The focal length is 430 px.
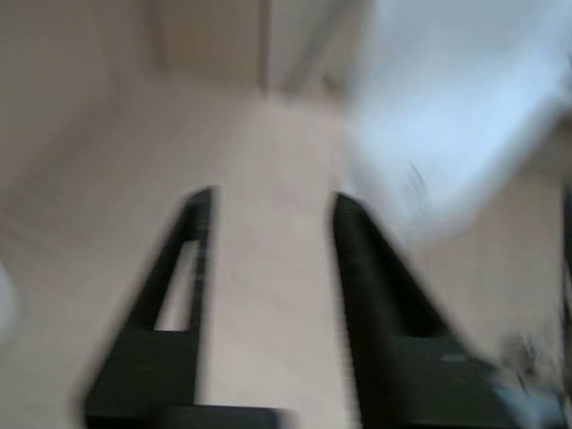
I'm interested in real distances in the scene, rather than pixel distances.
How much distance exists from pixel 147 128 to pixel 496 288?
1.156 metres

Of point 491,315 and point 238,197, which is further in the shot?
point 491,315

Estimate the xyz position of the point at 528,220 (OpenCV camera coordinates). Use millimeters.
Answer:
(771, 21, 1484)

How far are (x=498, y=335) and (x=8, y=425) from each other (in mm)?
1205

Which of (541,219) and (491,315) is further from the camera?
(541,219)

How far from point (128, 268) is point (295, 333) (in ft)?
0.454

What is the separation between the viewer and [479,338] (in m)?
1.180

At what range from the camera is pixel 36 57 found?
37.0 centimetres

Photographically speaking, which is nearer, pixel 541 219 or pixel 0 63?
pixel 0 63

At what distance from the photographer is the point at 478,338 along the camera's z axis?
46.38 inches

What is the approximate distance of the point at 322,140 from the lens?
17.90 inches

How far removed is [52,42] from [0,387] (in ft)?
0.990

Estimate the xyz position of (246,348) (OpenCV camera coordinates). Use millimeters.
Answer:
(-28, 92, 296)

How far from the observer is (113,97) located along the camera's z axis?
481mm

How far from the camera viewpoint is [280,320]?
313 mm

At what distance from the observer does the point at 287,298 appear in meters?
0.326

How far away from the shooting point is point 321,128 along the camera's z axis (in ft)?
1.535
